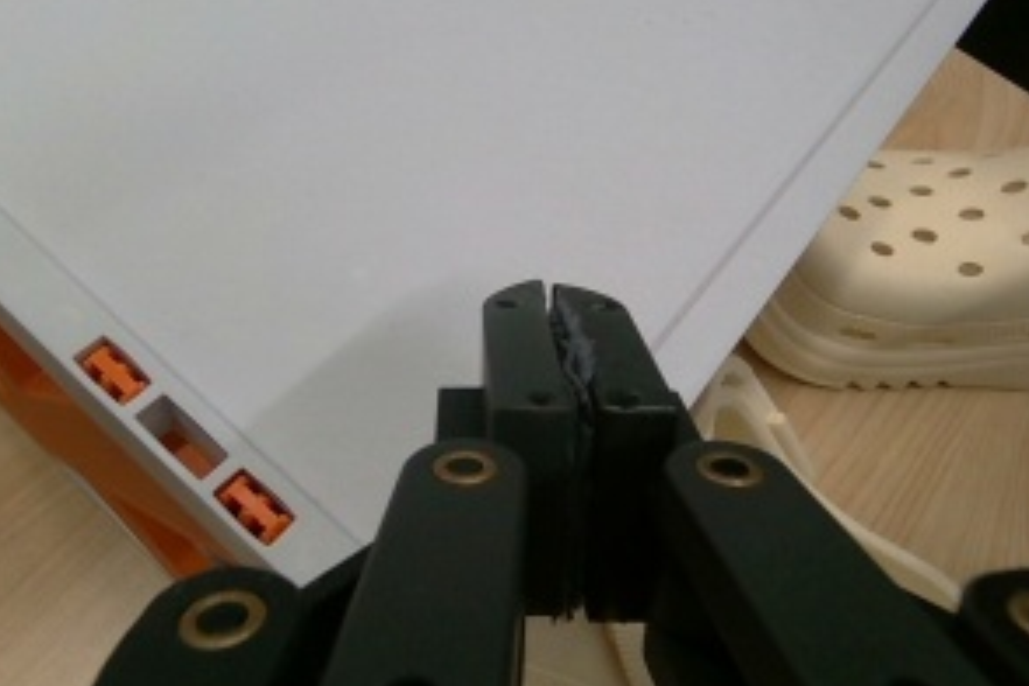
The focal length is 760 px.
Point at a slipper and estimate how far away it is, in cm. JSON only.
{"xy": [1006, 271], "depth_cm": 29.2}
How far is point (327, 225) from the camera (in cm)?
12.1
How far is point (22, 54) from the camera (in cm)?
12.5
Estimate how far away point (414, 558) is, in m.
0.060
